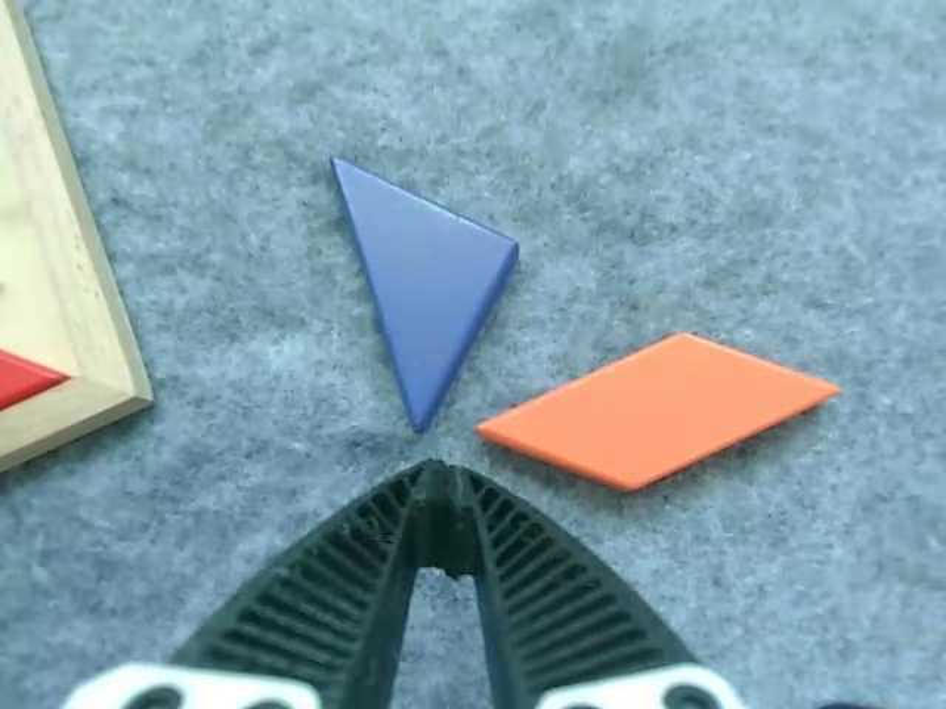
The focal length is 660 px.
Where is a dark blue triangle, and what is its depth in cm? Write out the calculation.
Position in the image: (429, 281)
Edges: (373, 296), (518, 250)
Span in pixels = √((518 − 373)² + (296 − 250)²) = 152 px
Physical span ≈ 3.3 cm
Distance from the camera = focal length × physical span / span in pixels = 660 × 3.3 / 152 = 14.3 cm
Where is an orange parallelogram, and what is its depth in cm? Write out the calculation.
Position in the image: (657, 408)
Edges: (633, 353), (685, 468)
Span in pixels = √((685 − 633)² + (468 − 353)²) = 126 px
Physical span ≈ 2.5 cm
Distance from the camera = focal length × physical span / span in pixels = 660 × 2.5 / 126 = 13.1 cm
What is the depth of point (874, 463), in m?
0.14
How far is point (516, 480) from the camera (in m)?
0.14
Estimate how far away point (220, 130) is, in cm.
16.1
